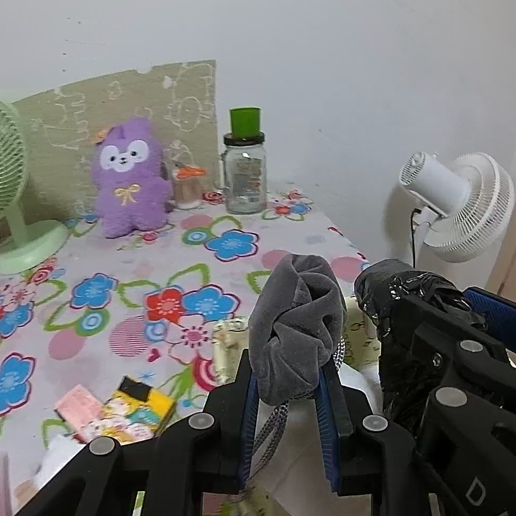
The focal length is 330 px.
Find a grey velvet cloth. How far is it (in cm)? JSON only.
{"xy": [296, 322], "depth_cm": 10.9}
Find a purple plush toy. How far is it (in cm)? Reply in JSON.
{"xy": [135, 193], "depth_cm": 49.3}
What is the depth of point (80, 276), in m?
0.421
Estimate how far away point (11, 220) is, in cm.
43.0
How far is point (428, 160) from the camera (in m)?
0.620
